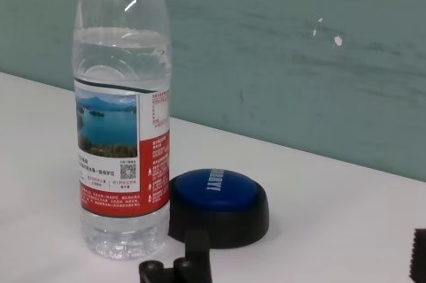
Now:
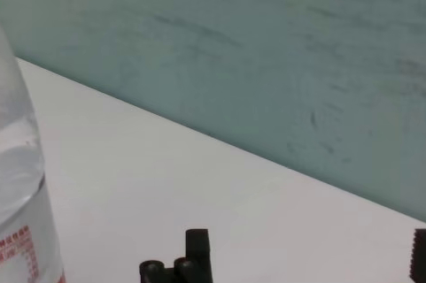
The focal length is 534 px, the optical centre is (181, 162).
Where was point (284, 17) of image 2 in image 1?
[222, 29]
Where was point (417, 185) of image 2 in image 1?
[306, 130]
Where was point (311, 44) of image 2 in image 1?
[240, 46]
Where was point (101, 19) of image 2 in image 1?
[68, 31]
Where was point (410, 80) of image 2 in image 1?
[301, 66]
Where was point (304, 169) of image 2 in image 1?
[233, 130]
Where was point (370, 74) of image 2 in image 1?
[277, 64]
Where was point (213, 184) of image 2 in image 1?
[176, 138]
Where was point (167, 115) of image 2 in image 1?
hidden
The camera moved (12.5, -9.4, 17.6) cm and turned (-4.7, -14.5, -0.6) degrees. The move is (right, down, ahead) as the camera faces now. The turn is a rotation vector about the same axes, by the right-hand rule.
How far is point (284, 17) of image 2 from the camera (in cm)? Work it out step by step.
Same point in image 1: (222, 29)
Lens distortion: small
With the camera's turn undone = (222, 29) rotated by (4.7, 14.5, 0.6) degrees = (369, -26)
Disparity in x = 369 - 284 = 85 px
Pixels from centre = 369 - 181 = 188 px
Depth = (focal length * move right - pixels from centre * move ahead) / disparity = (534 * 12.5 - 188 * 17.6) / 85 = (6675 - 3308.8) / 85 = 3366.2 / 85 = 39.6 cm
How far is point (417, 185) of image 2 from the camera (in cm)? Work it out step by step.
Same point in image 1: (306, 130)
Lens distortion: small
With the camera's turn undone = (306, 130) rotated by (4.7, 14.5, 0.6) degrees = (464, 82)
Disparity in y = 82 - 185 = -103 px
Pixels from centre = 82 - 162 = -80 px
Depth = (focal length * move down - pixels from centre * move ahead) / disparity = (534 * (-9.4) - (-80) * 17.6) / (-103) = (-5019.6 - (-1408)) / (-103) = -3611.6 / (-103) = 35.1 cm
